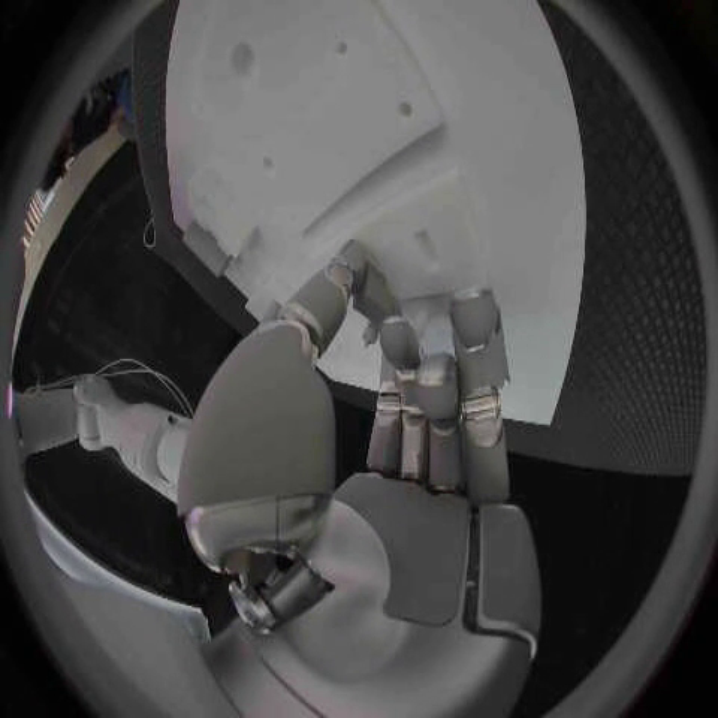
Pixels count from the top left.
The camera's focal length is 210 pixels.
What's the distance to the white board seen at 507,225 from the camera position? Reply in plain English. From the viewpoint of this photo, the white board seen at 507,225 is 2.8 in away.
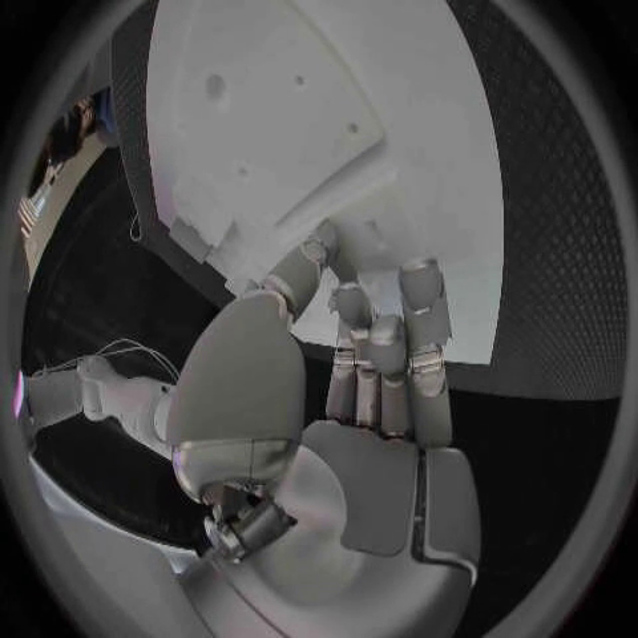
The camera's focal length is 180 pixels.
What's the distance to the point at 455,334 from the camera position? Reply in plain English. From the viewpoint of this photo, the point at 455,334 is 6.2 in away.
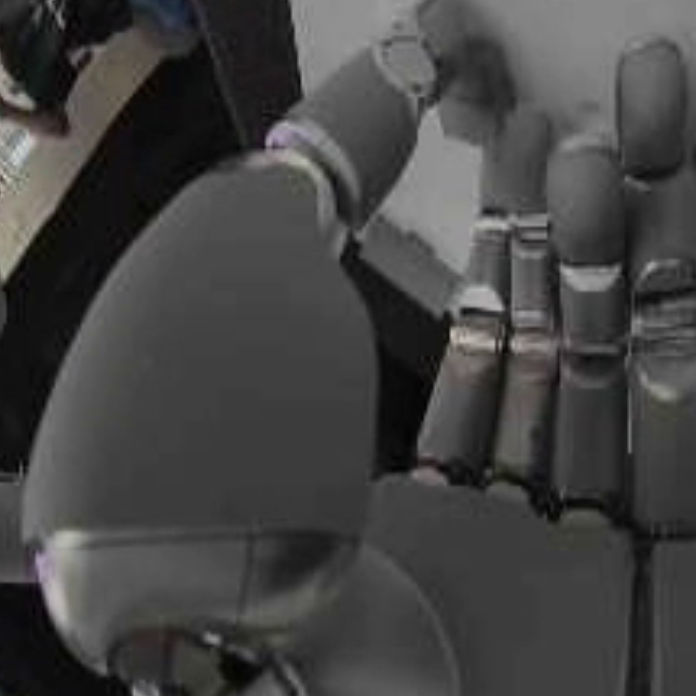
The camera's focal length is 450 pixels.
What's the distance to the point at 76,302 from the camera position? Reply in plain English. From the viewpoint of this photo, the point at 76,302 is 55.7 in away.
